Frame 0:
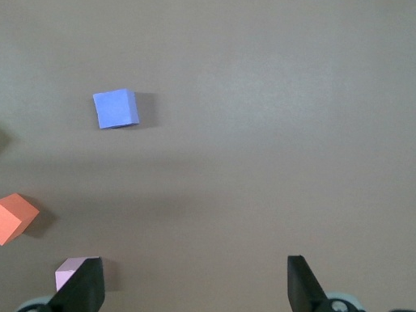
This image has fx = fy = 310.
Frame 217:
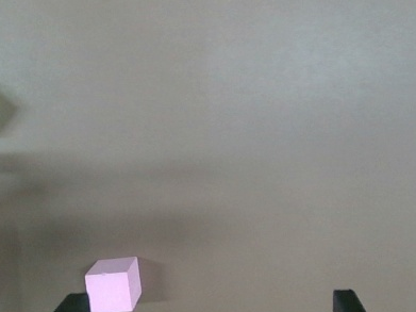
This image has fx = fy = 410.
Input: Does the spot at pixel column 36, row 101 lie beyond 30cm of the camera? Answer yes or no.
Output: yes
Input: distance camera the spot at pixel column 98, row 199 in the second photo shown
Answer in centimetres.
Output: 64.6cm
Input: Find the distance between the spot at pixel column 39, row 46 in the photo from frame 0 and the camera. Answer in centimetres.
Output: 60.0cm
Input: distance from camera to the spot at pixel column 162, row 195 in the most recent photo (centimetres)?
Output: 63.6cm
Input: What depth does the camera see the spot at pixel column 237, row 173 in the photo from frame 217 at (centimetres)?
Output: 62.0cm
